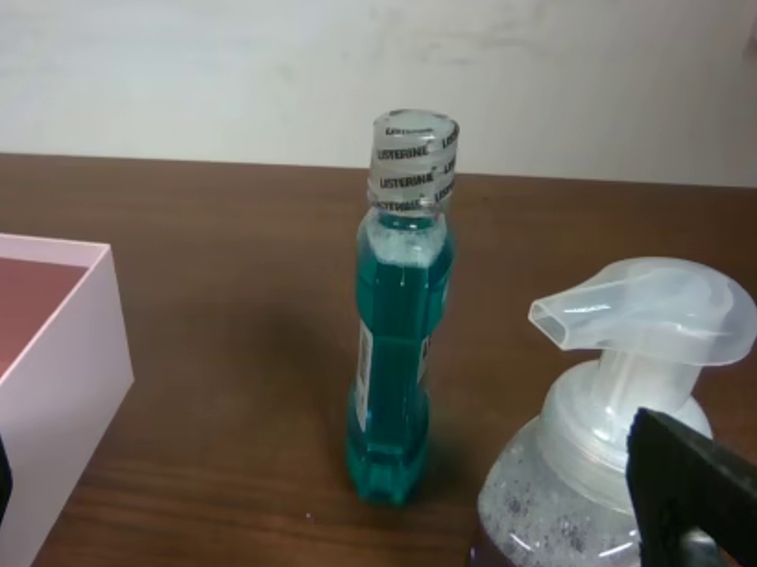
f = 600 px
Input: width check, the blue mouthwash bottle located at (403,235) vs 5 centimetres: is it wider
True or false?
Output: False
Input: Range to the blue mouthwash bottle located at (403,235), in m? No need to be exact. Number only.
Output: 0.22
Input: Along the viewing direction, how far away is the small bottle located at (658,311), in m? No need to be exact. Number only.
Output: 0.14
